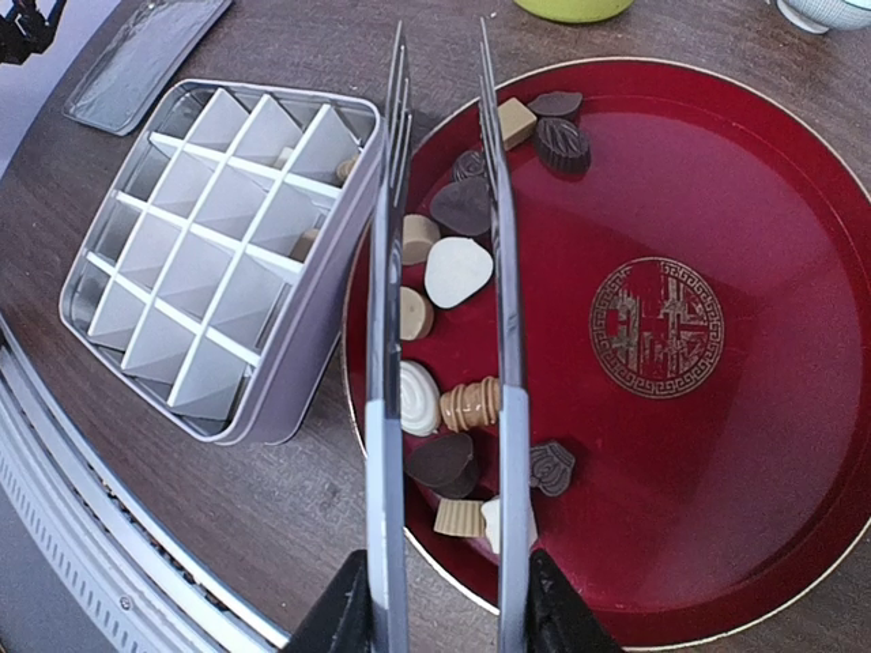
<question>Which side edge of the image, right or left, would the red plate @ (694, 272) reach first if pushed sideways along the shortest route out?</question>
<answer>right</answer>
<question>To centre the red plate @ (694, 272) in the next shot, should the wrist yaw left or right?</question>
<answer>right</answer>
